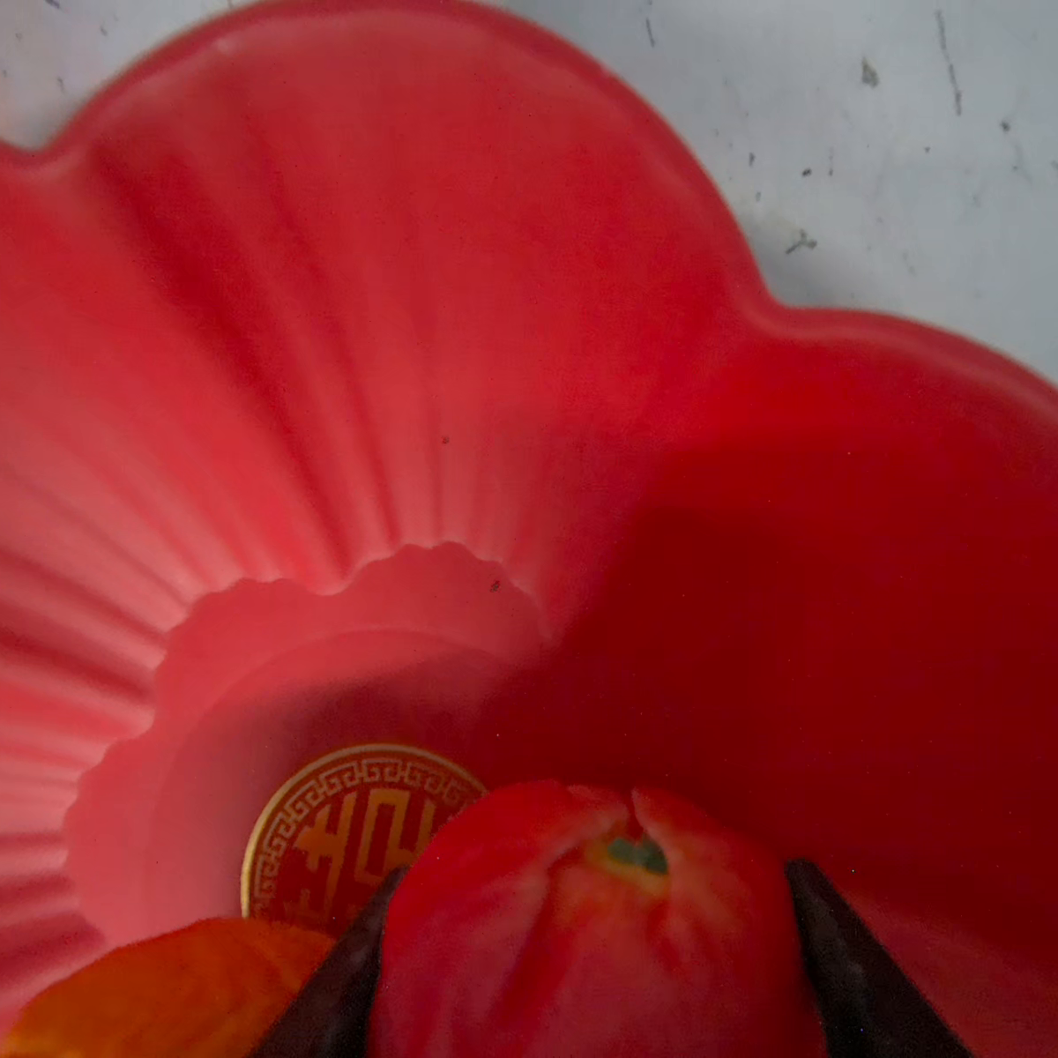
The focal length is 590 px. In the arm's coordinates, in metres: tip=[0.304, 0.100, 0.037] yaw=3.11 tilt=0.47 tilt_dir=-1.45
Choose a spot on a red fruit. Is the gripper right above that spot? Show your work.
Red fruit: at (557, 917)
Where the gripper would land: (595, 814)
Error right in the picture: about -0.001 m
Error up in the picture: about 0.011 m, ignoring height (the point only appears below the landing spot because of the viewpoint)
Picture right, in the arm's axes = (cos(yaw), sin(yaw)) = (cos(3.11), sin(3.11)) = (-1.000, 0.032)
Picture up, in the arm's axes = (-sin(yaw), cos(yaw)) = (-0.032, -1.000)
Move = error right * picture right + error up * picture up = -0.001 * (-1.000, 0.032) + 0.011 * (-0.032, -1.000) = (0.001, -0.011) m
Target = tip + move = (0.304, 0.100) + (0.001, -0.011) = (0.305, 0.089) m
Length of the move = sqrt(0.001^2 + (-0.011)^2) = 0.011 m
Lined up (within 0.02 m)? 0.011 < 0.02, so yes
